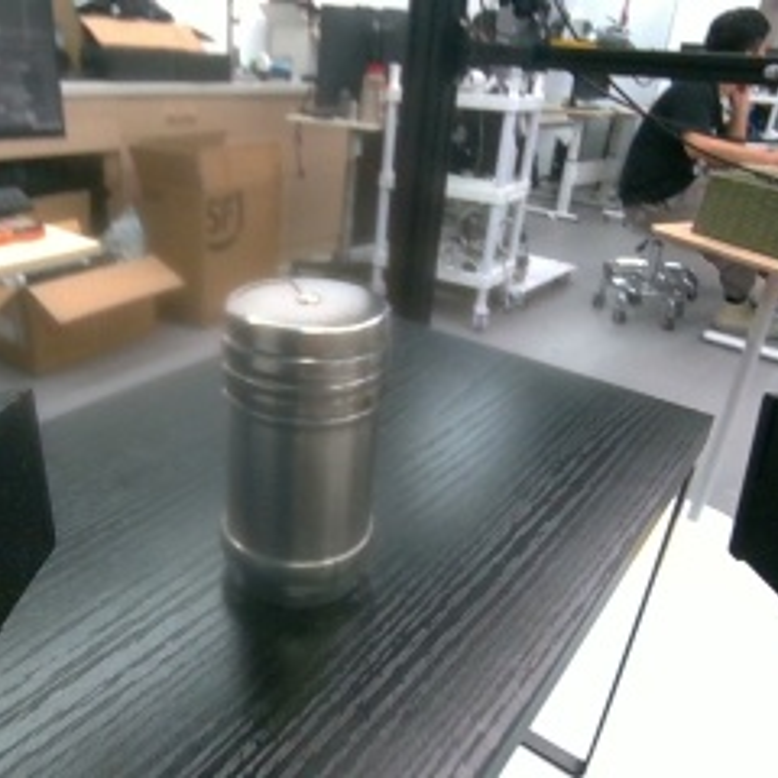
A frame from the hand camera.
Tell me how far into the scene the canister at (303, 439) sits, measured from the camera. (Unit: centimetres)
16.3 cm
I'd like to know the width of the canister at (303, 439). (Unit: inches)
1.4 in
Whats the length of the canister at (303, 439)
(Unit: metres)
0.083 m
